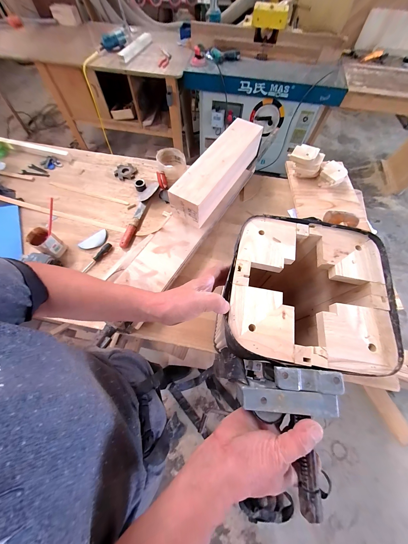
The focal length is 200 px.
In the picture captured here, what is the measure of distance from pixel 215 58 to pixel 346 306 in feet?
6.363

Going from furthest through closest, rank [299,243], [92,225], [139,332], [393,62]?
[393,62], [92,225], [139,332], [299,243]

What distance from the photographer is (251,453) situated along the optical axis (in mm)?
217

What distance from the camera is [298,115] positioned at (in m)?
1.497

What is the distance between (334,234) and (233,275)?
20.3 cm

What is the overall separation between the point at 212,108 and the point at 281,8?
705mm

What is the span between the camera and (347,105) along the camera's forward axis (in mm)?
1406

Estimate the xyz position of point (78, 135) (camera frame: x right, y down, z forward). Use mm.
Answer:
(-1244, -1354, 1938)

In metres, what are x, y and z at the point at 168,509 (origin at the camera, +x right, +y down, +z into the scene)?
(-0.041, 0.271, 0.223)

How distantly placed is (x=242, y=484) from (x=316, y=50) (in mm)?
2282

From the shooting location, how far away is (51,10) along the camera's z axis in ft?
4.191

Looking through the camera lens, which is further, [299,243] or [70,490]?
[299,243]

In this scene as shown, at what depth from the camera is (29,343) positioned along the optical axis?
0.736ft

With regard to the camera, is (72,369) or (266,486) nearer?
(266,486)

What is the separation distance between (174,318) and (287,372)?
0.525 ft

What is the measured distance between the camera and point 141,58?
4.608ft

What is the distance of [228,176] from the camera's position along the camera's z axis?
0.718m

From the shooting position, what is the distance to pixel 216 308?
26.4 centimetres

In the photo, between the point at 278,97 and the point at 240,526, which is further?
the point at 278,97

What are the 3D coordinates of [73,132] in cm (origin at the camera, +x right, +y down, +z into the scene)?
(-126.8, -136.3, 190.7)

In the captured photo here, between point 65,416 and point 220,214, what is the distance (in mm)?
708

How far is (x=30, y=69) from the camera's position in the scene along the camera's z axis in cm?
174.1

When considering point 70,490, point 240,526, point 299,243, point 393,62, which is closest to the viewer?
point 70,490
